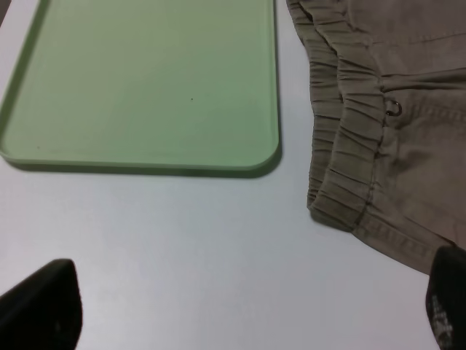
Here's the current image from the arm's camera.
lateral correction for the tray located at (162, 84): left
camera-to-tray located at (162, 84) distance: 45 cm
